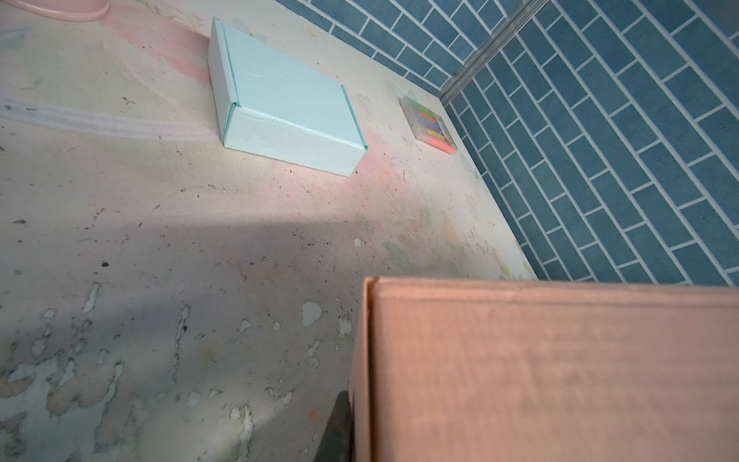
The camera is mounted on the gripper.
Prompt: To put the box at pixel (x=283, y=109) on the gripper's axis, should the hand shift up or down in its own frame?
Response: up

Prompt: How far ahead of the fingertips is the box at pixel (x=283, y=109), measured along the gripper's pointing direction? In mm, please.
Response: 215 millimetres

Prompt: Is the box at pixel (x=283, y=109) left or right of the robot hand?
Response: left

